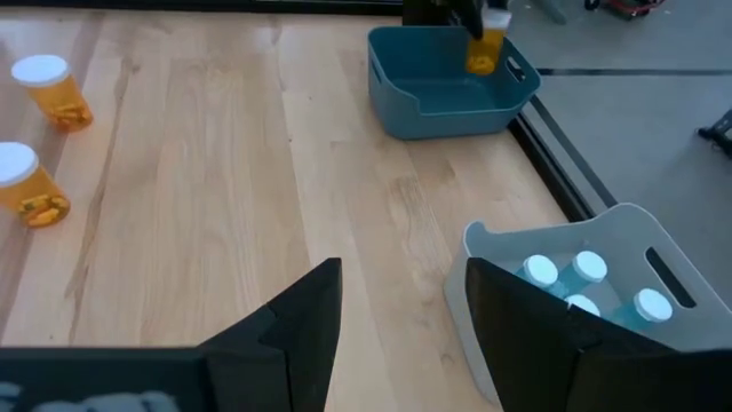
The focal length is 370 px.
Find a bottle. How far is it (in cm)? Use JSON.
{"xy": [41, 73], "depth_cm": 35.3}
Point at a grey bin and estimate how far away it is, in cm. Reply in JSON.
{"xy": [623, 232], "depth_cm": 35.5}
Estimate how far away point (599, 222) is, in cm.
35.8
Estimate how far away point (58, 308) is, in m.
0.291
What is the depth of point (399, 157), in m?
0.448
